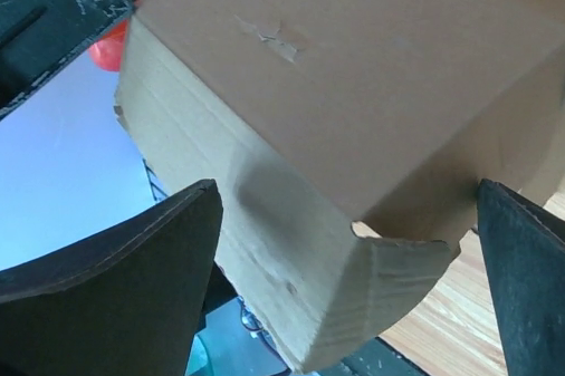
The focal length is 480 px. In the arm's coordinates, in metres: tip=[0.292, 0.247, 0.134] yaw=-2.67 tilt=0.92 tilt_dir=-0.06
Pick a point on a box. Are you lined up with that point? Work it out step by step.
Box: at (364, 69)
Where the gripper would land if lowered straight down: (328, 189)
Gap right in the image: about -0.004 m
Gap up in the image: about 0.034 m
Image right, in the arm's axes = (cos(yaw), sin(yaw)) = (cos(-2.67), sin(-2.67)) = (-0.891, -0.454)
Image up, in the arm's axes = (-sin(yaw), cos(yaw)) = (0.454, -0.891)
Move = gap right * image right + gap up * image up = -0.004 * (-0.891, -0.454) + 0.034 * (0.454, -0.891) = (0.019, -0.028) m
Goal = tip + move = (0.292, 0.247) + (0.019, -0.028) = (0.311, 0.219) m
Distance to move = sqrt(0.019^2 + (-0.028)^2) = 0.034 m
Lined up (within 0.02 m)? 0.034 >= 0.02, so no
